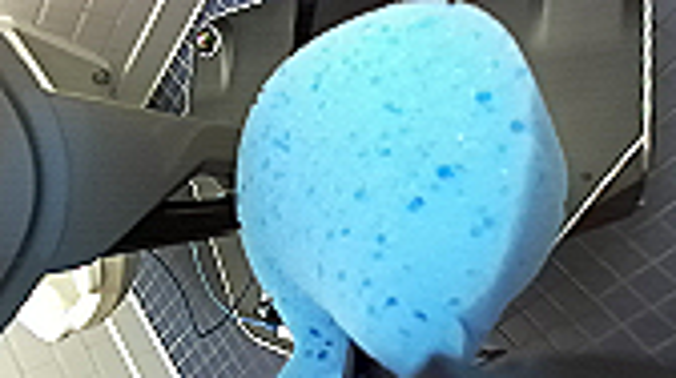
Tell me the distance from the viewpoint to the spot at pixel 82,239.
0.148 m
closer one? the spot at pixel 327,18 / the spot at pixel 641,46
the spot at pixel 641,46
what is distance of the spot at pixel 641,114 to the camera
0.336 m
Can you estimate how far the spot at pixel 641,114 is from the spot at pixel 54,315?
0.944 m
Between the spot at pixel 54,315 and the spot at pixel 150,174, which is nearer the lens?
the spot at pixel 150,174
